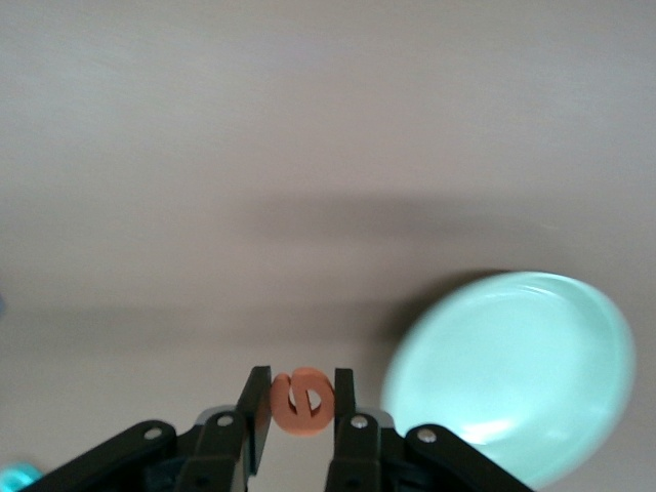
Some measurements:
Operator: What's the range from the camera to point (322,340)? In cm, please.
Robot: 30.2
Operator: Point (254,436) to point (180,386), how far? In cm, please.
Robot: 19.9
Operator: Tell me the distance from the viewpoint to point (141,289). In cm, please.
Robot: 27.5
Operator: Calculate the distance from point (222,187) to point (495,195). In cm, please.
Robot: 19.4
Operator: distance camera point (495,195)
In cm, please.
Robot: 28.9
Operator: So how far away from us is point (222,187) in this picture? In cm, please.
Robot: 26.4
